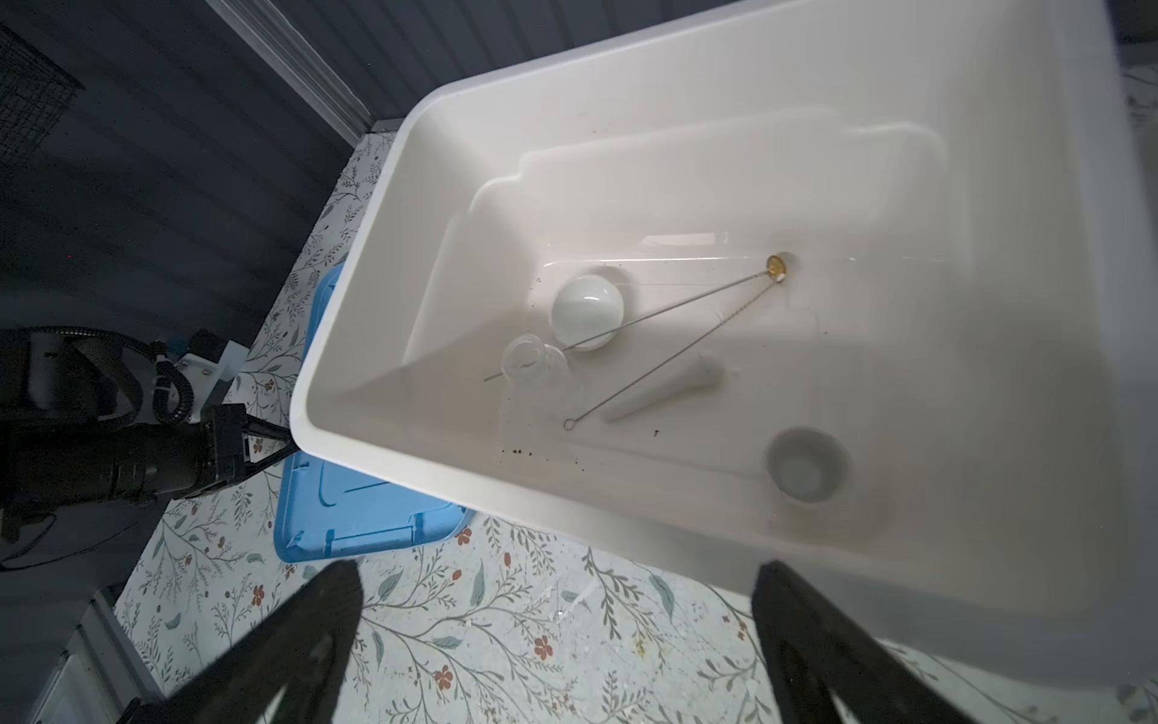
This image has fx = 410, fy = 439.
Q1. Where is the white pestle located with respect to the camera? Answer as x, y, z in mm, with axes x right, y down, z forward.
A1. [110, 15, 309]

